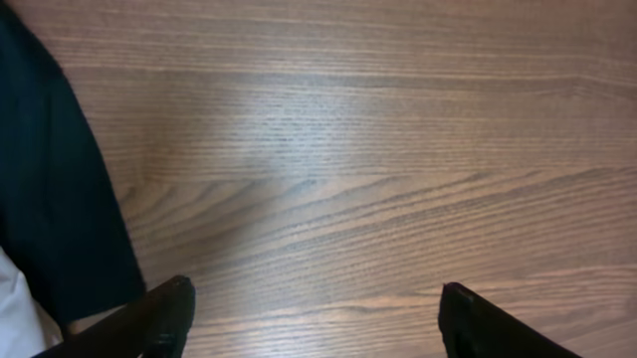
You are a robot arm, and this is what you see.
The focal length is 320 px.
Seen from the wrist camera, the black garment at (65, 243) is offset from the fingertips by 187 millimetres to the left.
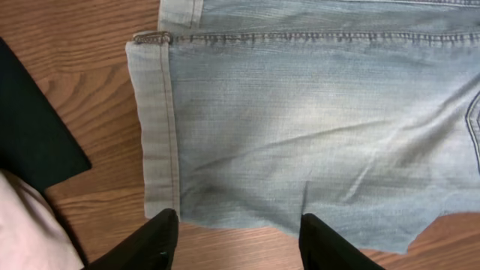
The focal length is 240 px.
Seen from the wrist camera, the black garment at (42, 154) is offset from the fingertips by 196 millimetres to the left.
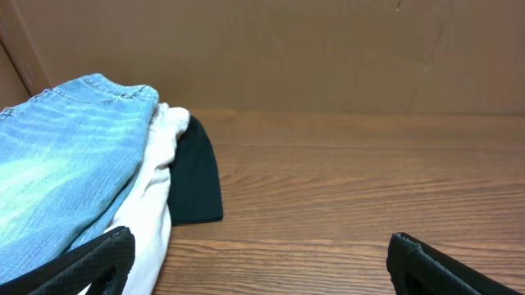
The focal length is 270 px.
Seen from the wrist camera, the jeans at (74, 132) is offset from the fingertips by 258 millimetres to the left.
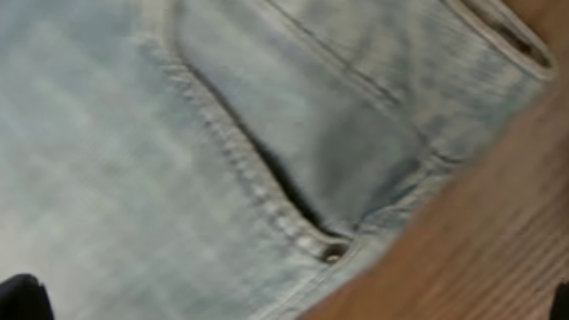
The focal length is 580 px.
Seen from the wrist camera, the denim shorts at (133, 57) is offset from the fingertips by 60 millimetres to the left.
